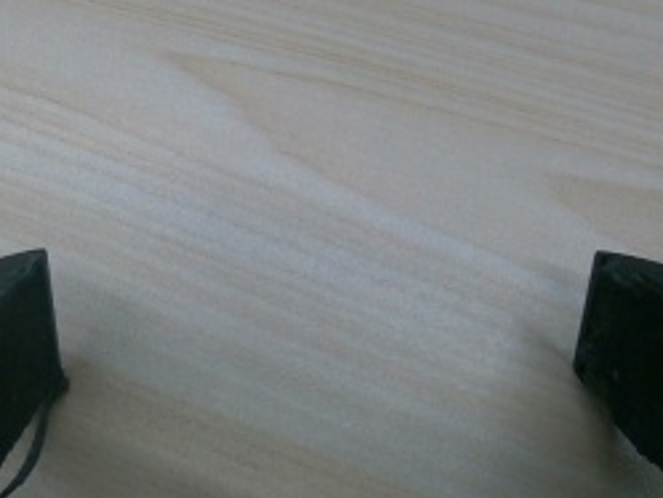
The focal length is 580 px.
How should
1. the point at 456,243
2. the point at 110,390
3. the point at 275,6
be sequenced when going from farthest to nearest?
the point at 275,6 > the point at 456,243 > the point at 110,390

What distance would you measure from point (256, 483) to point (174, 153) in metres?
0.067

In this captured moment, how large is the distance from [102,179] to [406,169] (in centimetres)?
6.3

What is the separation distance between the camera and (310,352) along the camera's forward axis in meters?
0.103

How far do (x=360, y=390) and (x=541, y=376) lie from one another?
32 millimetres

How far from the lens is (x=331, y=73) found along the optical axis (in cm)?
13.3

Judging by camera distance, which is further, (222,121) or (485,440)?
(222,121)

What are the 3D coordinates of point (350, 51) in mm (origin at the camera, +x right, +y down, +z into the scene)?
(4, -47, 137)

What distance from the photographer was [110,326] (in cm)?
10.1

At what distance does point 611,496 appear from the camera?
9.8 centimetres

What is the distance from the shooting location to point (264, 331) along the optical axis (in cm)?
10.4

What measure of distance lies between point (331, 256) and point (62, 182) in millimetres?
57

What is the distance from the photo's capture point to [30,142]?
116mm

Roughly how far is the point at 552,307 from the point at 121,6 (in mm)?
119

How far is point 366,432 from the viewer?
98mm

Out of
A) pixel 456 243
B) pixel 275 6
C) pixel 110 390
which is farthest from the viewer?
pixel 275 6

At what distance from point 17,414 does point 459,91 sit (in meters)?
0.110

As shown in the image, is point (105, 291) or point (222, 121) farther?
point (222, 121)

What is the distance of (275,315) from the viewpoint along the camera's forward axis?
0.345 ft

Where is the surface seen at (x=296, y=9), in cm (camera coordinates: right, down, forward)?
(-0.9, -5.9, 14.2)

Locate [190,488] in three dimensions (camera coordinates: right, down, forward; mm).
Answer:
(-22, 38, 90)

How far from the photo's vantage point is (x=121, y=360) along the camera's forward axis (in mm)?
98

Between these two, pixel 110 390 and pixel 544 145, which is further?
pixel 544 145
